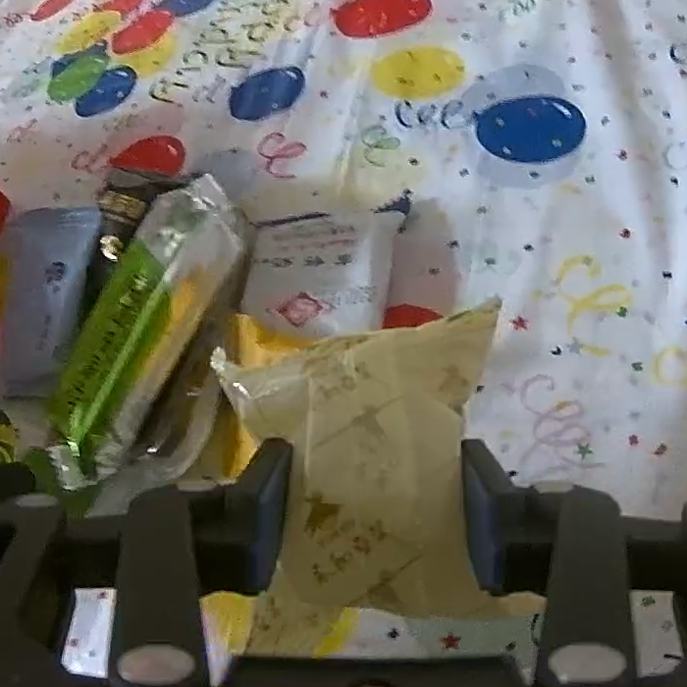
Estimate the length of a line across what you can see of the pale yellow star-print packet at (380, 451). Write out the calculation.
True size ≈ 5.6 cm
Opposite edges: (357, 336), (414, 615)
Apparent size = sqrt((414 - 357)^2 + (615 - 336)^2) = 285 px
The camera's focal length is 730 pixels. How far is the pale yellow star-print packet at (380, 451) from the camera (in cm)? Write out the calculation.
Distance = focal length * true size / apparent size = 730 * 5.6 / 285 = 14.3 cm
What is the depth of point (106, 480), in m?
0.251
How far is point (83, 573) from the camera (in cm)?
8.5
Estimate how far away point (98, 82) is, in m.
0.415
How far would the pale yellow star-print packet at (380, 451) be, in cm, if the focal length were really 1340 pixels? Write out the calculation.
Distance = focal length * true size / apparent size = 1340 * 5.6 / 285 = 26.3 cm
